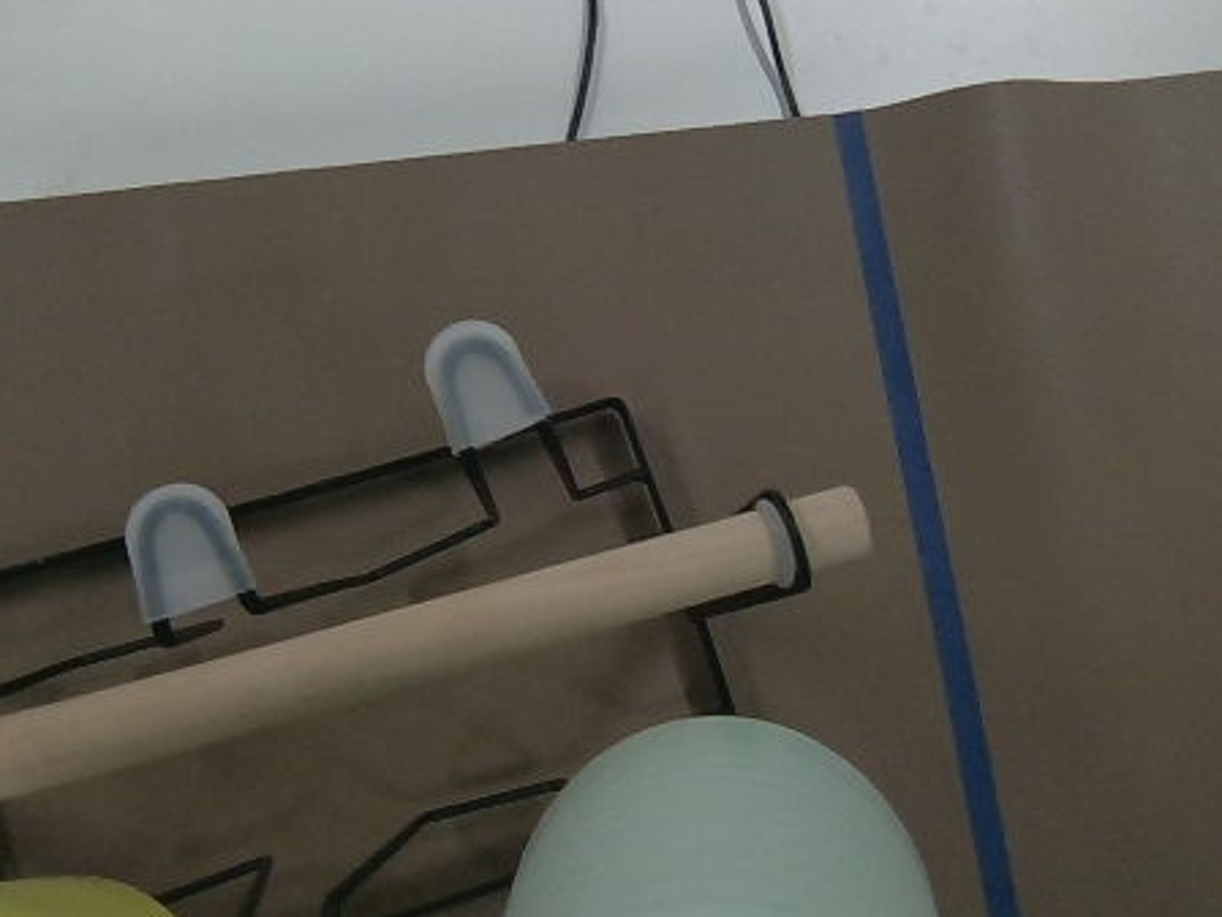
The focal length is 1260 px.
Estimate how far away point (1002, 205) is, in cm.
43.6
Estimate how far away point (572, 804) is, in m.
0.176
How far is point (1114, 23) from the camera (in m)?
0.574
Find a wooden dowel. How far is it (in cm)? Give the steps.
Position in the image: (23, 752)
Edge pixels: (252, 651), (272, 725)
Size in pixels = √((272 - 252)² + (725 - 651)²) = 77 px
Physical size ≈ 1.3 cm
Depth = focal length · physical size / size in pixels = 1260 · 1.3 / 77 = 21.3 cm
